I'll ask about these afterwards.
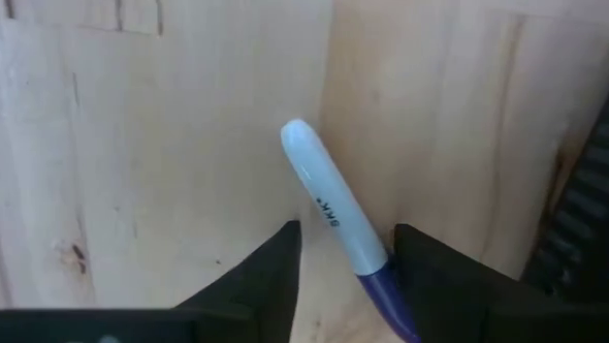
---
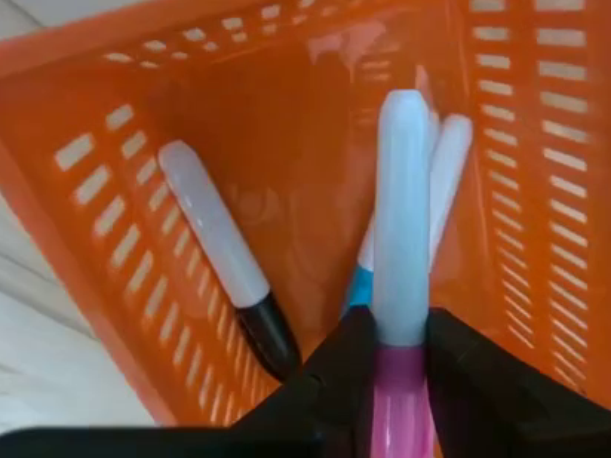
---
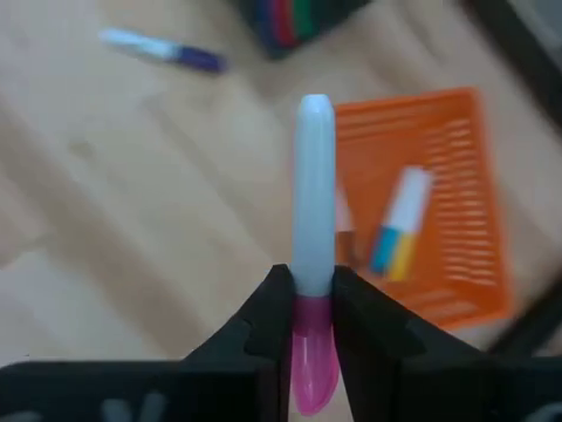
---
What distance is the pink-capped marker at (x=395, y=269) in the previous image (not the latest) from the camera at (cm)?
9.4 cm.
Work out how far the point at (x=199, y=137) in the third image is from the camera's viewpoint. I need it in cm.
27.8 cm.
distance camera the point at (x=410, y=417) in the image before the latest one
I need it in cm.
9.9 cm.
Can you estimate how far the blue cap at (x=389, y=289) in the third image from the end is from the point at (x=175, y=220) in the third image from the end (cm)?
6.7 cm.
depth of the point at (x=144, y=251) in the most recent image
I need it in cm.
27.2 cm.
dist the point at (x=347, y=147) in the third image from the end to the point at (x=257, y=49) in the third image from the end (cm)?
3.6 cm.
